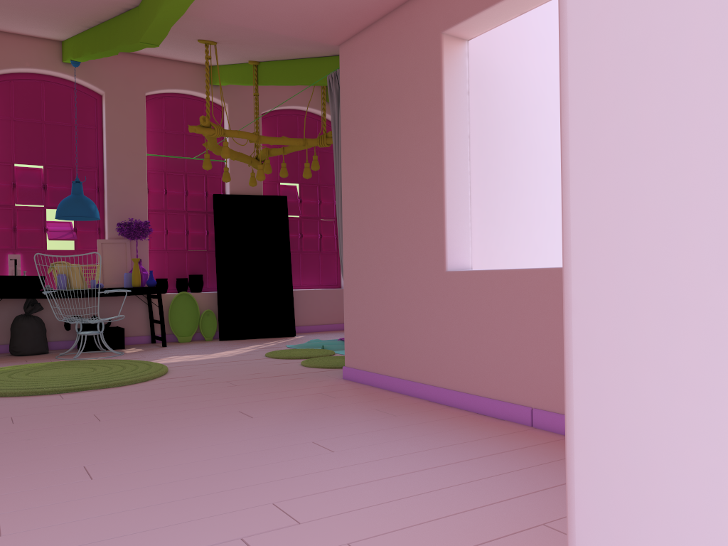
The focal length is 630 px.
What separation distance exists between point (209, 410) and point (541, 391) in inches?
86.7

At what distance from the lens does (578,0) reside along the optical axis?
0.69 metres

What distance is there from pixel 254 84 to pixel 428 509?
21.9ft

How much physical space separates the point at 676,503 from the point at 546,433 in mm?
3084

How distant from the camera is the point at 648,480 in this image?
2.05ft

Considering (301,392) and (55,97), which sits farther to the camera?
(55,97)

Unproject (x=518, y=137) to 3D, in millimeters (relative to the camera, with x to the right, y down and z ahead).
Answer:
(1185, -1094, 4832)

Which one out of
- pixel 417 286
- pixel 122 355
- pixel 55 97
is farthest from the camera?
pixel 55 97

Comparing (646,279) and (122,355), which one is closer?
(646,279)

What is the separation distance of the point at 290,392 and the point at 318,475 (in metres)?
2.14

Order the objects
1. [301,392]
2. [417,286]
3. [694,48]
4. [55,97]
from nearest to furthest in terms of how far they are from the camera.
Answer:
[694,48]
[417,286]
[301,392]
[55,97]

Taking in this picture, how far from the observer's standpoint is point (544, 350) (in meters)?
3.61

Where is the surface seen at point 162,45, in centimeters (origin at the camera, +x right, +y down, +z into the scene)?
(-234, -273, 732)

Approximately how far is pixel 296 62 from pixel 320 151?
378 cm

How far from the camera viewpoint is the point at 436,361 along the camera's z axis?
4.45m

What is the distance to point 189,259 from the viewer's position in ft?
31.4

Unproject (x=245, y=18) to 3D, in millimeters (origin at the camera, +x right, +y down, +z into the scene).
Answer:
(-927, -2046, 4935)

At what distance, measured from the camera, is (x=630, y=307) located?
639 mm

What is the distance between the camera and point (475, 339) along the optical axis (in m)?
4.10

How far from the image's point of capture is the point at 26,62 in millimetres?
8236

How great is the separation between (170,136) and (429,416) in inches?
277

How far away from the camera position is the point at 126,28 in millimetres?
5037
